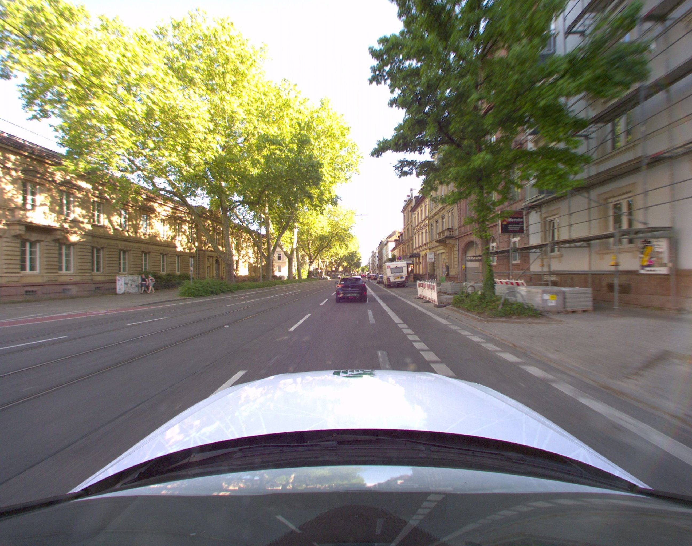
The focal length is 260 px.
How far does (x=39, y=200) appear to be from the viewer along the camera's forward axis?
749 inches

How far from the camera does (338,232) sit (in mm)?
56224

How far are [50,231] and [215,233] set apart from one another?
22.3 m

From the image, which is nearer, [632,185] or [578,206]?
[632,185]

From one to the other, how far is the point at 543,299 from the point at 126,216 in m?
34.9

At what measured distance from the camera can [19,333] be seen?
24.2 feet

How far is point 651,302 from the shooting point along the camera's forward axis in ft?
26.5

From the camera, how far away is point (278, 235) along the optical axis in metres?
42.8

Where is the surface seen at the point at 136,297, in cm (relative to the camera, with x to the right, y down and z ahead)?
(-1596, 195, 1931)

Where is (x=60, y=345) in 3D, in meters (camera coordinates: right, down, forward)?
(-6.66, 1.68, 5.93)

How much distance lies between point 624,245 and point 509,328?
6405mm

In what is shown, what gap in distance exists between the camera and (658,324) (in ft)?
20.1

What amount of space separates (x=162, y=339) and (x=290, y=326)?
122 inches

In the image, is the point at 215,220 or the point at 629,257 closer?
the point at 629,257

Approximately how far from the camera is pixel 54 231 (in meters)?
19.4

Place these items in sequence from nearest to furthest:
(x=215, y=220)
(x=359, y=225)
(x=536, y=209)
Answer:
1. (x=536, y=209)
2. (x=215, y=220)
3. (x=359, y=225)

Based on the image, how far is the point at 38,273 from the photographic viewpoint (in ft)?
62.5

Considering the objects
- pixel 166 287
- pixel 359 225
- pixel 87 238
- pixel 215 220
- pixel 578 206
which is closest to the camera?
pixel 578 206

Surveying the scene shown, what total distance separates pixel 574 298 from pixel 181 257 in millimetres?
39221

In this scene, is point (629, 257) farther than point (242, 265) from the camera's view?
No

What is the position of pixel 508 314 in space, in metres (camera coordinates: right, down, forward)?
(4.89, 1.33, 8.01)

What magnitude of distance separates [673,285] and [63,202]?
37.2 metres

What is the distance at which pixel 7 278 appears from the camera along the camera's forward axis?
1712 cm
